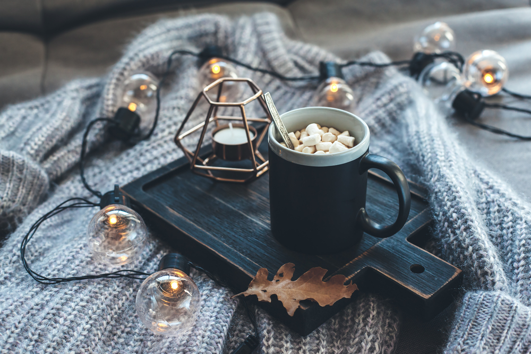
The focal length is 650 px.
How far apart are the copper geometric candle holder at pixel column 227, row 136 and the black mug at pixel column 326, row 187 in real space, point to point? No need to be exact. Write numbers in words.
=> Sixteen centimetres
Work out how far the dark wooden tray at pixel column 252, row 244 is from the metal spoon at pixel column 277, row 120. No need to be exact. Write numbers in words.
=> Eleven centimetres
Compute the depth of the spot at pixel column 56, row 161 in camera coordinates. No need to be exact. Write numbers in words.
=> Sixty-seven centimetres
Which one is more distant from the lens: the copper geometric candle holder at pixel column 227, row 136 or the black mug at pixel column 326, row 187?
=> The copper geometric candle holder
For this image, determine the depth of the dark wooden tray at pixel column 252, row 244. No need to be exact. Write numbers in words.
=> Fifty-three centimetres
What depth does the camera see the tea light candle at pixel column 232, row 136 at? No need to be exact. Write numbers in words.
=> Sixty-one centimetres
